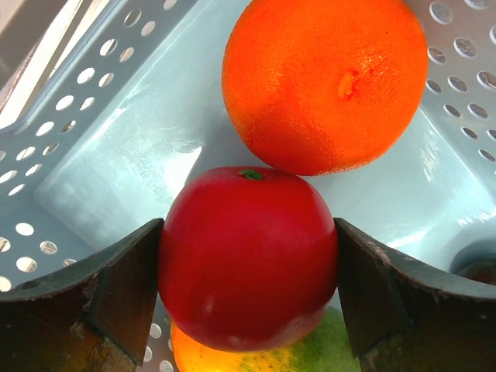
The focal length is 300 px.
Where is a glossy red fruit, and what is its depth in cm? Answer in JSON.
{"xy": [249, 255], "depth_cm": 9.6}
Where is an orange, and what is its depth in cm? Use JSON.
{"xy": [325, 82], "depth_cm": 9.8}
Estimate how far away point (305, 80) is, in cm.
9.8
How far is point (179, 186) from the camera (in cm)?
16.6
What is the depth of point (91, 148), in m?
0.159
